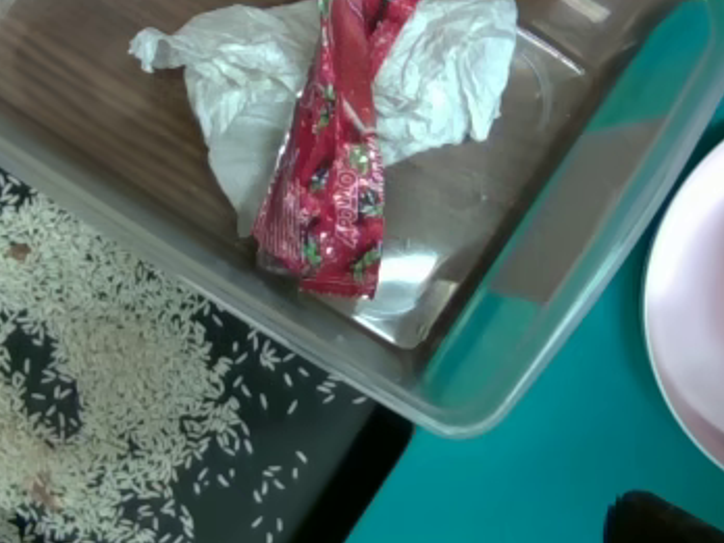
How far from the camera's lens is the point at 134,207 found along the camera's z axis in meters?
0.294

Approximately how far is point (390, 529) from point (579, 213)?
0.564 feet

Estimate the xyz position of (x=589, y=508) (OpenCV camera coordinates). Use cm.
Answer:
(10.9, 11.5, 33.7)

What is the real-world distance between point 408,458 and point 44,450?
0.570 ft

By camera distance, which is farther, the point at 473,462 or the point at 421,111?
the point at 473,462

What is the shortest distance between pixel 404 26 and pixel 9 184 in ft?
0.627

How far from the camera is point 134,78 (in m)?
0.307

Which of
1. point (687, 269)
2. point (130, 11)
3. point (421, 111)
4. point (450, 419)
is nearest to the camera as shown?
point (450, 419)

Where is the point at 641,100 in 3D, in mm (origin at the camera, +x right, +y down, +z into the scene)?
(107, -66, 274)

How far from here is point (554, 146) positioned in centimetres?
32.8

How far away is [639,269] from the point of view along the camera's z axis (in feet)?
1.101

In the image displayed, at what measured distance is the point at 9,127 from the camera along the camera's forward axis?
266 mm

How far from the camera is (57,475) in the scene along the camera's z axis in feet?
1.005

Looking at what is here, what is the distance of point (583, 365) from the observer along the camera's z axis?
1.098 feet

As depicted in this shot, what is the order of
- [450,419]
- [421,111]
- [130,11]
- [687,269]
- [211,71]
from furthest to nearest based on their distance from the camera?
[687,269], [130,11], [421,111], [211,71], [450,419]

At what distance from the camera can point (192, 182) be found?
1.021ft

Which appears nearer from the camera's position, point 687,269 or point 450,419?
point 450,419

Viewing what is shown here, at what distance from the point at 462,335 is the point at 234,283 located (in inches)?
4.60

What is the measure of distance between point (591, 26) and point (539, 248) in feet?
0.342

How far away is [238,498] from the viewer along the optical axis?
0.317 m

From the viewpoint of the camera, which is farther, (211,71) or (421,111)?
(421,111)

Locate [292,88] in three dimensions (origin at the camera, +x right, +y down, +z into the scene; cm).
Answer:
(-2.8, -7.2, 26.6)

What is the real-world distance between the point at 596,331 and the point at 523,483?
0.081 m
